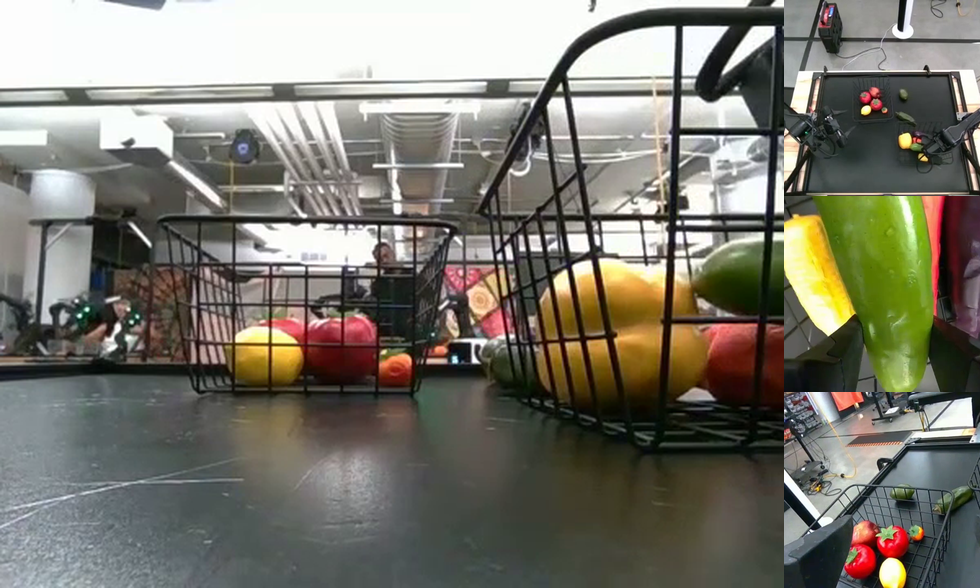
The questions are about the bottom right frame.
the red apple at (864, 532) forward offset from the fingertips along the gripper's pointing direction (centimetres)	26
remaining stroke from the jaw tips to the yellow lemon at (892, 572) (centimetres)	16
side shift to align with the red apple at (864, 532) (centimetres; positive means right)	-9
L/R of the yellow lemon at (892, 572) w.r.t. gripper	left
